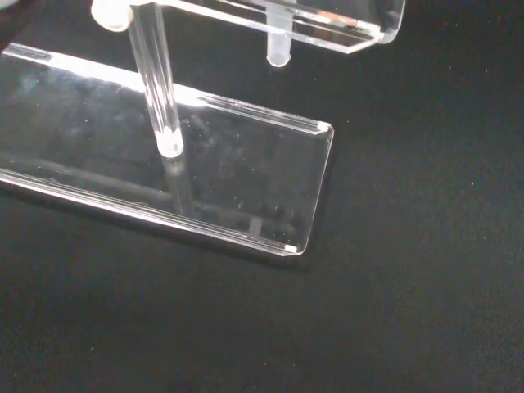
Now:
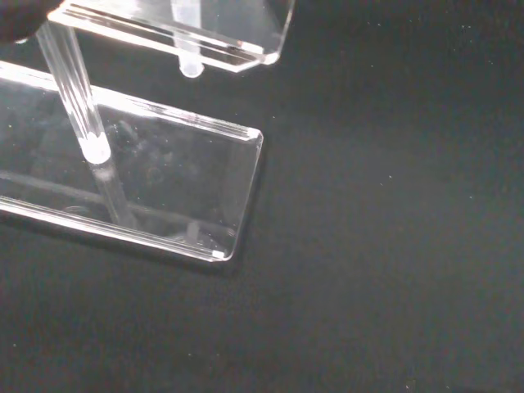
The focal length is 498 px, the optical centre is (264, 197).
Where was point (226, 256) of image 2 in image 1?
[299, 251]
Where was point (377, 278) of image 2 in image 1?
[456, 278]
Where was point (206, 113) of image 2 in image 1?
[276, 108]
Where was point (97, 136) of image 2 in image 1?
[173, 130]
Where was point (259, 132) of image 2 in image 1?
[329, 125]
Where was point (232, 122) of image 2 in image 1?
[302, 116]
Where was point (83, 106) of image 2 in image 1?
[162, 100]
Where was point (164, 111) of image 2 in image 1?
[234, 106]
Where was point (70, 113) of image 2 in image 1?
[150, 106]
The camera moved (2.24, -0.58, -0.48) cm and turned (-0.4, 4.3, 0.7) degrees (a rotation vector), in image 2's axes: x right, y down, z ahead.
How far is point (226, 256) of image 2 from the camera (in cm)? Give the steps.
Match in image 1: (299, 251)
Lens distortion: small
With the camera's turn undone = (299, 251) rotated by (0.4, -4.3, -0.7) degrees = (262, 247)
Parallax in x = 262 − 226 = 36 px
Pixels from centre = 262 − 264 = -2 px
Depth = (focal length × move right − pixels from centre × move ahead) / parallax = (498 × 2.24 − (-2) × (-0.48)) / 36 = (1115.52 − 0.96) / 36 = 1114.56 / 36 = 31.0 cm
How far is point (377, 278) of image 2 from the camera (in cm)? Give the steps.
Match in image 1: (456, 278)
Lens distortion: small
With the camera's turn undone = (456, 278) rotated by (0.4, -4.3, -0.7) degrees = (415, 270)
Parallax in x = 415 − 377 = 38 px
Pixels from centre = 415 − 264 = 151 px
Depth = (focal length × move right − pixels from centre × move ahead) / parallax = (498 × 2.24 − 151 × (-0.48)) / 38 = (1115.52 − (-72.48)) / 38 = 1188 / 38 = 31.3 cm
